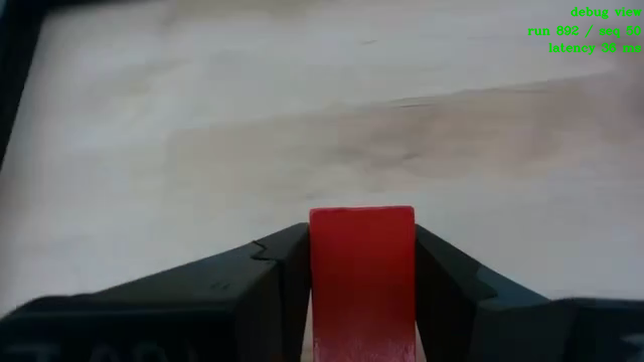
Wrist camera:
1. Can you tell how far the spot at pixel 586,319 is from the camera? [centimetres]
Approx. 3.8 centimeters.
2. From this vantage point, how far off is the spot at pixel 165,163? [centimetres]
Approx. 15.8 centimeters.
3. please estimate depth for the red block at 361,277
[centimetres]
Approx. 9.1 centimeters.
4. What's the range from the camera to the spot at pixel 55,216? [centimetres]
Approx. 15.4 centimeters.
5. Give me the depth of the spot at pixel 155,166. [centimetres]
Approx. 15.8 centimeters.
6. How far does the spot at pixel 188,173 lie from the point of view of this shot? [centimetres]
Approx. 15.5 centimeters.
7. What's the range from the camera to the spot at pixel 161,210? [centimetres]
Approx. 14.9 centimeters.
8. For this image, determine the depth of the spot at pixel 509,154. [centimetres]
Approx. 14.1 centimeters.
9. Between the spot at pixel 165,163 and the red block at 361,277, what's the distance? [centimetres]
Approx. 11.6 centimeters.
